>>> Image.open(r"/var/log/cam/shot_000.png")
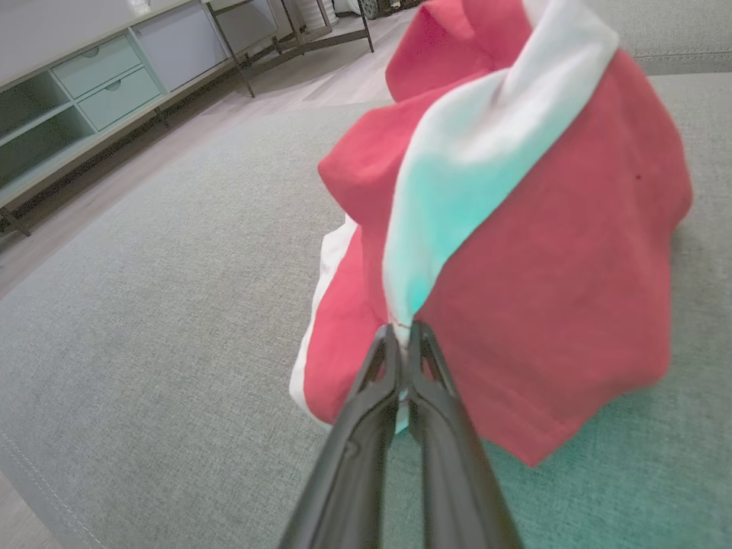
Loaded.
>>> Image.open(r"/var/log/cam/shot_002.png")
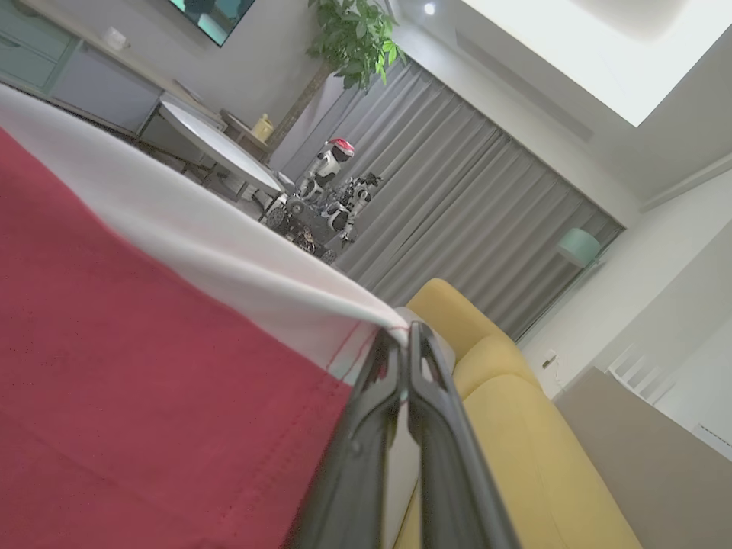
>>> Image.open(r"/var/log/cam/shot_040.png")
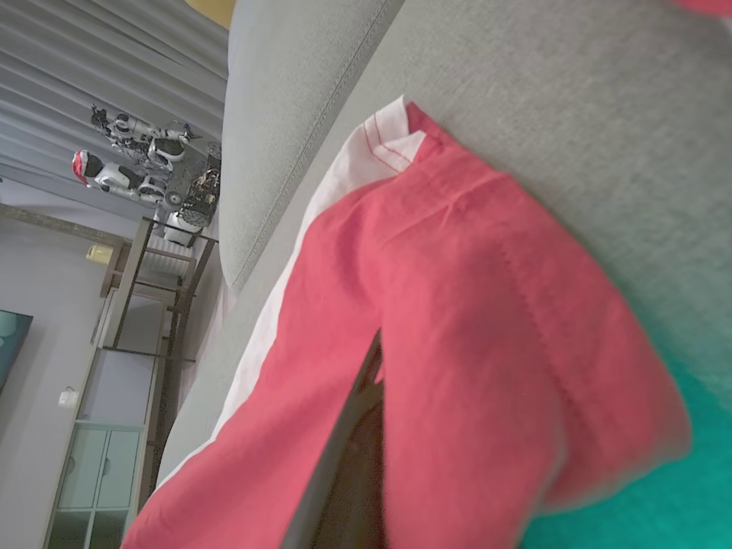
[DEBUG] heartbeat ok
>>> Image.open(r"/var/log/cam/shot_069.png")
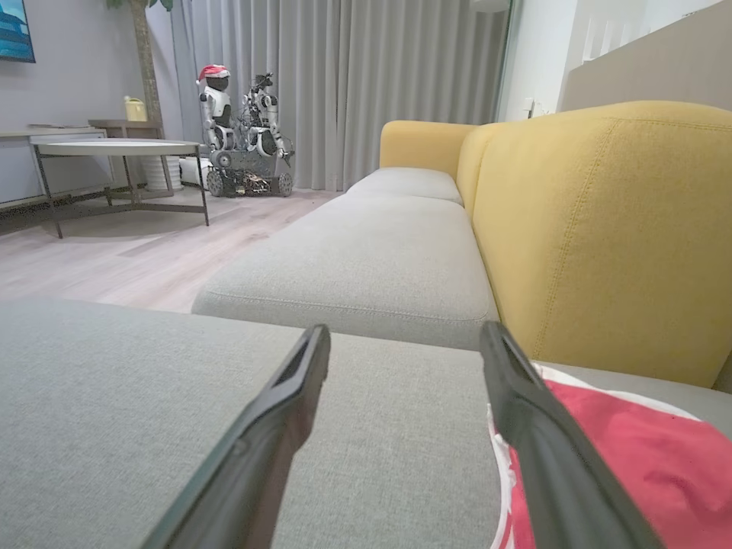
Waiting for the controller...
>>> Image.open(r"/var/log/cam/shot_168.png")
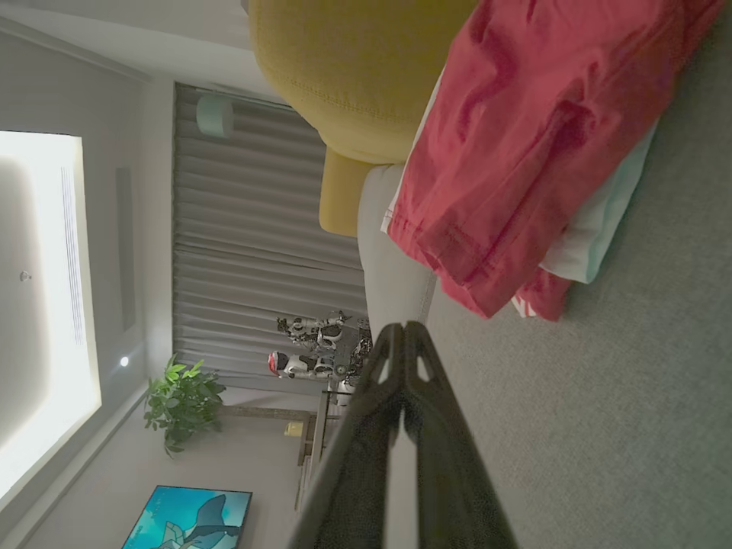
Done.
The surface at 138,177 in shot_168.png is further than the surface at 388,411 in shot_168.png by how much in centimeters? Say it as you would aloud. three hundred fifty-five centimetres
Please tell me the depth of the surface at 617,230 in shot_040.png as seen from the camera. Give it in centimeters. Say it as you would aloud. eight centimetres
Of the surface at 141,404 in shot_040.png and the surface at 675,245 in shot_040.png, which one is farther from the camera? the surface at 141,404 in shot_040.png
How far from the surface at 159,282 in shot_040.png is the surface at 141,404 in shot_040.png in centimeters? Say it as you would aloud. ninety-nine centimetres
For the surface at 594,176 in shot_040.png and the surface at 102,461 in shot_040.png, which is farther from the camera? the surface at 102,461 in shot_040.png
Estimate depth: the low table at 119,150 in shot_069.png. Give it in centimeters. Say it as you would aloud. one hundred ninety-five centimetres
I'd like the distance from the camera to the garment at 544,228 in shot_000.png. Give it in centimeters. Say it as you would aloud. ten centimetres
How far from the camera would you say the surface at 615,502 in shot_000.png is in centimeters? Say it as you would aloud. ten centimetres
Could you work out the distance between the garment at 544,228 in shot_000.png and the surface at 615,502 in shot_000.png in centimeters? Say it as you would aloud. nine centimetres
